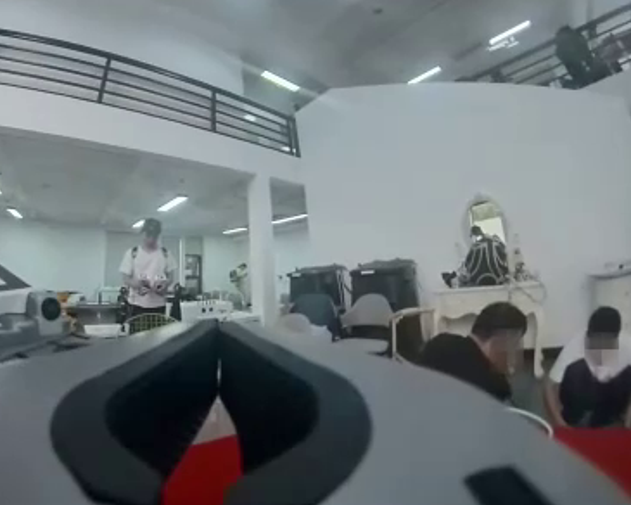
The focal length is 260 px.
What depth would a depth sensor at the camera report for the surface at (232, 76)?
1. 2.23 m
2. 3.27 m
Answer:
2
the depth at the surface at (197, 47)?
1. 5.01 m
2. 2.83 m
Answer:
2
Answer this for the image: the surface at (391, 37) closer to the camera than the surface at (7, 218)?
1. Yes
2. No
Answer:
2
dist the surface at (391, 37) to the surface at (306, 25)?
1. 1.83 m
2. 0.96 m
Answer:
1
